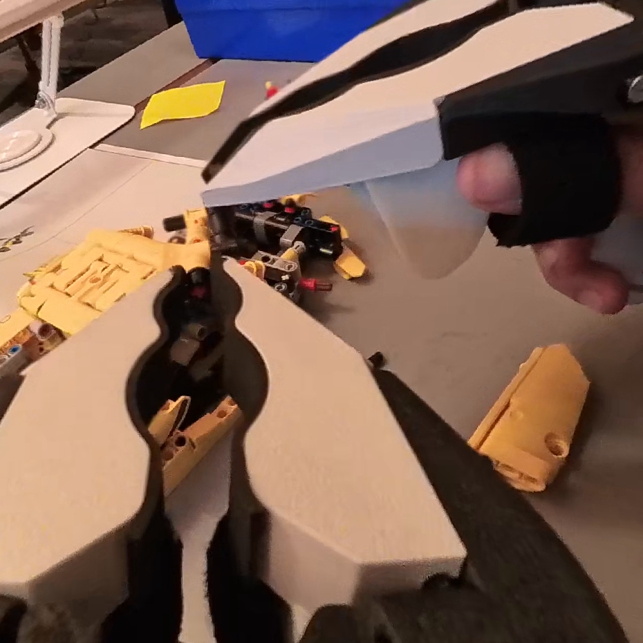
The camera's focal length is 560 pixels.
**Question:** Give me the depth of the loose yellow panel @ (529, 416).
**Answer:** 22.6 cm from the camera.

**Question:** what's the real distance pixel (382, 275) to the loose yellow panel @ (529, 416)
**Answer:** Best guess: 11.6 cm.

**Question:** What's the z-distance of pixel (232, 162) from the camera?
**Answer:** I'd say 15.0 cm.

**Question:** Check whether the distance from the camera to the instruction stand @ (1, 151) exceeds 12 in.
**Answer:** Yep.

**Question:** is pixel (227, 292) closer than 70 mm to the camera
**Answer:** Nope.

